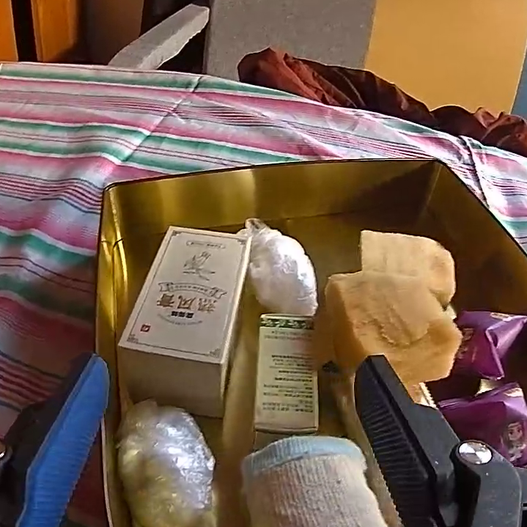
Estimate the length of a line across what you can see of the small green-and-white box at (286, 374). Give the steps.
Real size ≈ 3.1 cm
Opposite edges: (256, 374), (317, 374)
Size in the image = 317 - 256 = 61 px
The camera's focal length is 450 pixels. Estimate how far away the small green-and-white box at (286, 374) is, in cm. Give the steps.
Depth = focal length * real size / size in the image = 450 * 3.1 / 61 = 22.9 cm
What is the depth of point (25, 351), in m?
0.260
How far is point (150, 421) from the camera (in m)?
0.200
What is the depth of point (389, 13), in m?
0.876
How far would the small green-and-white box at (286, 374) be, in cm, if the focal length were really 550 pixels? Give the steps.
Depth = focal length * real size / size in the image = 550 * 3.1 / 61 = 28.0 cm
